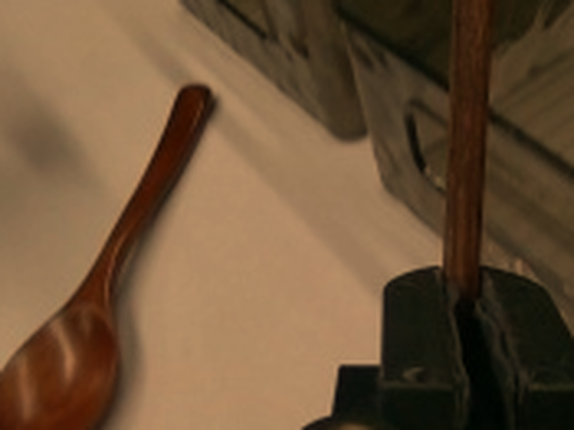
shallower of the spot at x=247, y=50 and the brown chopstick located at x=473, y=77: The brown chopstick located at x=473, y=77
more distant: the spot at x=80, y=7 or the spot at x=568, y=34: The spot at x=80, y=7
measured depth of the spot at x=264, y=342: 232 millimeters
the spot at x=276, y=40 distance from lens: 277 millimeters
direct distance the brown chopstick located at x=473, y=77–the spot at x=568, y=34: 221 millimeters
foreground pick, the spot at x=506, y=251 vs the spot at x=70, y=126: The spot at x=506, y=251
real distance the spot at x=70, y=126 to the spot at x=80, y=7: 98 millimeters
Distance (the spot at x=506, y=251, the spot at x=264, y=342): 84 millimeters
